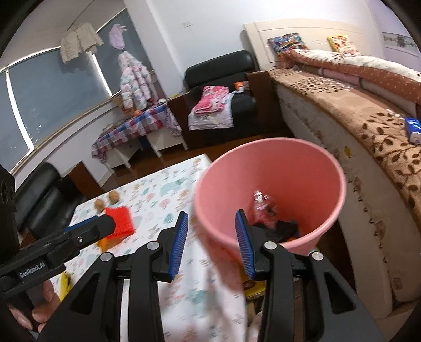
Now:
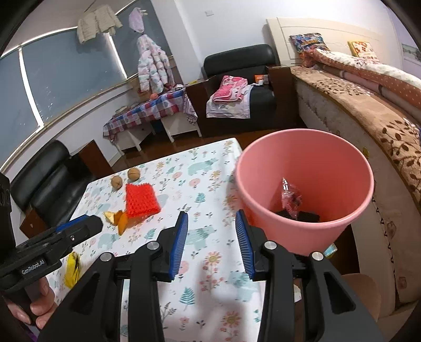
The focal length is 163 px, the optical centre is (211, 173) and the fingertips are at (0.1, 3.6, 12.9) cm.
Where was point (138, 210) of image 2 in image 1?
[116, 232]
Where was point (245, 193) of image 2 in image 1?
[200, 215]
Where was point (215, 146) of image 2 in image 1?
[185, 165]
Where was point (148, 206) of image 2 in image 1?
[125, 228]
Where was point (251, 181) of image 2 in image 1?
[218, 198]
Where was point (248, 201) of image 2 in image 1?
[202, 224]
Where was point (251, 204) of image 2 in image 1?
[204, 226]
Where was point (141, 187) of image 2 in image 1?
[119, 210]
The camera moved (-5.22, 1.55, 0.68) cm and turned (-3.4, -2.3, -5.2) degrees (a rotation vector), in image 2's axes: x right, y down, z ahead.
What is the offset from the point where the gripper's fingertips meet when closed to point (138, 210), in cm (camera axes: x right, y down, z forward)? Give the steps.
Match in image 1: (116, 232)
Lens distortion: too large to triangulate
Depth by eye ≈ 25.7 cm
Right of the camera ≈ -12.6 cm
Down from the camera ≈ 6.4 cm
From the fingertips = (right, down, depth) - fingertips = (-12.6, 6.4, 25.7) - (0.1, 3.6, 12.9) = (-12.7, 2.8, 12.8) cm
Between the fingers? no
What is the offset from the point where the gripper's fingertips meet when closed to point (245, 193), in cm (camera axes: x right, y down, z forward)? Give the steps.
Match in image 1: (200, 215)
Lens distortion: small
Without the rotation = (200, 215) rotated by (3.4, 2.3, 5.2) degrees = (203, 204)
Disparity in x = 203 - 245 = -42 px
Pixels from centre = 203 - 211 = -8 px
Depth = (focal length · move right - pixels from centre · move ahead) / disparity = (163 · (-5.22) - (-8) · 0.68) / (-42) = (-850.86 - (-5.44)) / (-42) = -845.42 / (-42) = 20.1 cm
Right of the camera = (x - centre x) · depth / focal length = (245 - 211) · 20.1 / 163 = 4.2 cm
Down from the camera = (y - centre y) · depth / focal length = (193 - 173) · 20.1 / 163 = 2.5 cm
From the fingertips = (right, down, depth) - fingertips = (4.2, 2.5, 20.1) - (0.1, 3.6, 12.9) = (4.1, -1.1, 7.2) cm
Between the fingers? no
